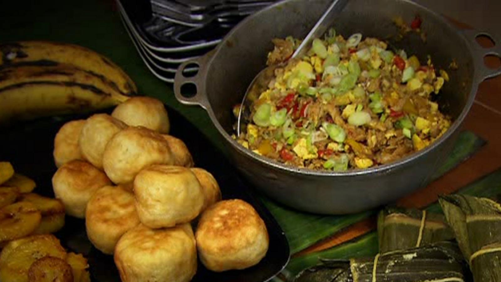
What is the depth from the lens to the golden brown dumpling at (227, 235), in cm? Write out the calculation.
Edge pixels: (194, 235), (268, 235)
True size across the line of sight: about 6.2 cm
Size in the image = 268 - 194 = 74 px
Focal length: about 770 px
Depth = focal length * true size / size in the image = 770 * 6.2 / 74 = 64.5 cm
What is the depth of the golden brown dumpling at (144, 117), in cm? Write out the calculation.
Edge pixels: (111, 113), (169, 128)
True size across the line of sight: about 6.0 cm
Size in the image = sqrt((169 - 111)^2 + (128 - 113)^2) = 60 px
Depth = focal length * true size / size in the image = 770 * 6.0 / 60 = 77.0 cm
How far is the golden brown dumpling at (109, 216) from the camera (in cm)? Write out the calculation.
Edge pixels: (112, 185), (112, 254)
True size across the line of sight: about 6.0 cm
Size in the image = 254 - 185 = 69 px
Depth = focal length * true size / size in the image = 770 * 6.0 / 69 = 67.0 cm
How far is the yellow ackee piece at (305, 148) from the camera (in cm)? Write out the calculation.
Edge pixels: (292, 150), (317, 150)
True size across the line of sight: about 2.3 cm
Size in the image = 317 - 292 = 25 px
Depth = focal length * true size / size in the image = 770 * 2.3 / 25 = 70.8 cm
